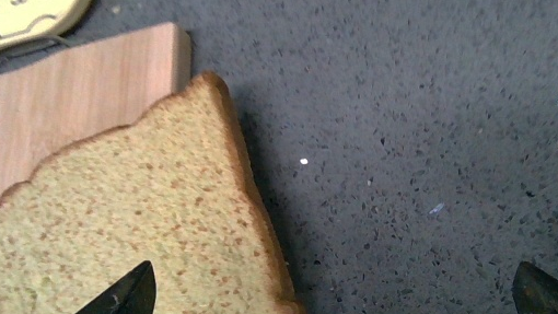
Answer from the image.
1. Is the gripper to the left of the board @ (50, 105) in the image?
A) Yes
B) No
B
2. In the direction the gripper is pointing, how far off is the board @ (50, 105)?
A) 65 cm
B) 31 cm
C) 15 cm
C
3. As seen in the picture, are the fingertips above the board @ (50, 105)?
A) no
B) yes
A
